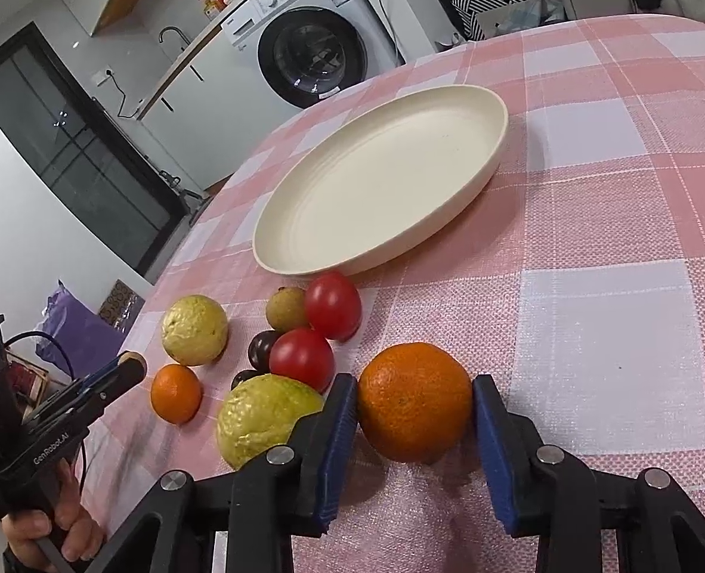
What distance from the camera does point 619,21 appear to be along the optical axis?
247 mm

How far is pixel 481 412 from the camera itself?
0.313 feet

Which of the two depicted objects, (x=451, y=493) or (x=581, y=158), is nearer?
(x=451, y=493)

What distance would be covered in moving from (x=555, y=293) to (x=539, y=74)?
9.27 inches

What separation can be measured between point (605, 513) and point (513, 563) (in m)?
0.05

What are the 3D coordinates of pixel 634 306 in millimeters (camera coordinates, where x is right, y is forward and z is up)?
(102, 104, -7)

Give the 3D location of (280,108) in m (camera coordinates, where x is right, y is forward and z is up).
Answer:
(-0.378, 1.615, 0.863)

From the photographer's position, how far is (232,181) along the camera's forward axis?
538mm

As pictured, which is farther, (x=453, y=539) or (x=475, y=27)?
(x=475, y=27)

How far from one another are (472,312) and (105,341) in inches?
57.67

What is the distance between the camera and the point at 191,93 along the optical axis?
1722mm

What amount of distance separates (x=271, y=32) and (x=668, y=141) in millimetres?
1508

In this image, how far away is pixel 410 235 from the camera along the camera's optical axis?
165 mm

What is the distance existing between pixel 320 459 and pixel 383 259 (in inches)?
4.53

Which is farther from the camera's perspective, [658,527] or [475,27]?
[475,27]

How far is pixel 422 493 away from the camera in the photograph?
0.11m

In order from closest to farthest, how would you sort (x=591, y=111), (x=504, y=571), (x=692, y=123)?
1. (x=504, y=571)
2. (x=692, y=123)
3. (x=591, y=111)

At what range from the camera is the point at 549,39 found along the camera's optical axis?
28.9cm

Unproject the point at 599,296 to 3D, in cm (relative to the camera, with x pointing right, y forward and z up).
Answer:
(9.3, 11.6, -0.3)

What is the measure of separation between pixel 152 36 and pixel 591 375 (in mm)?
3075

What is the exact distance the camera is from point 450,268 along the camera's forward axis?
0.17 m

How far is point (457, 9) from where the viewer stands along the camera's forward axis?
1.30m

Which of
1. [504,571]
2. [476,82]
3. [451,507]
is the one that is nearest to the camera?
[504,571]
